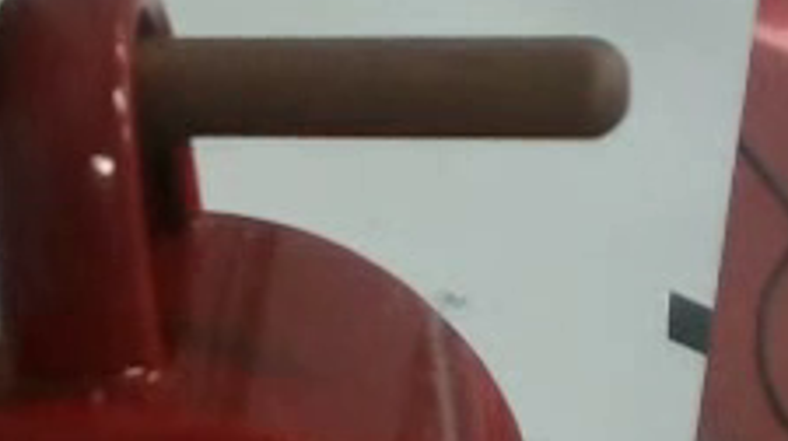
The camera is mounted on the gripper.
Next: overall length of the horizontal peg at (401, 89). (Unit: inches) 1.7in
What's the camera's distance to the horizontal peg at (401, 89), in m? 0.189m
